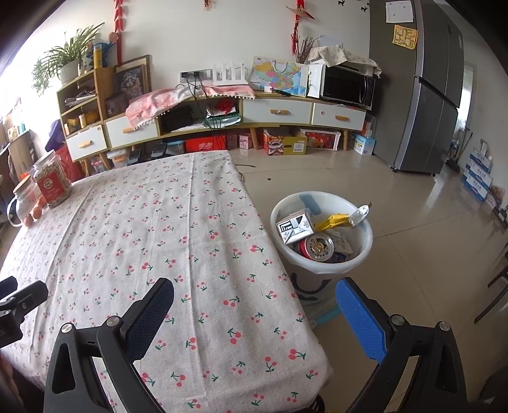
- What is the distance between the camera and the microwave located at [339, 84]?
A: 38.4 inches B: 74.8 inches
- A: 38.4 inches
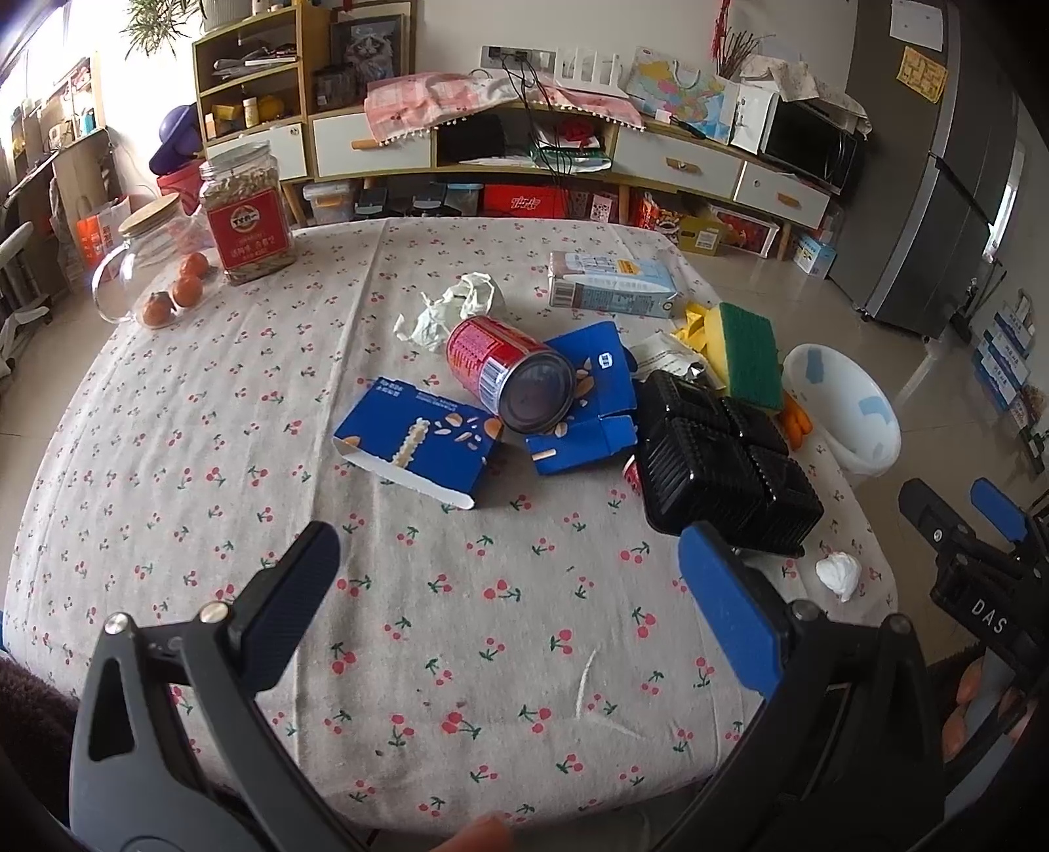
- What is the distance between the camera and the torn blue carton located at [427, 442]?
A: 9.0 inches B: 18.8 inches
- A: 9.0 inches
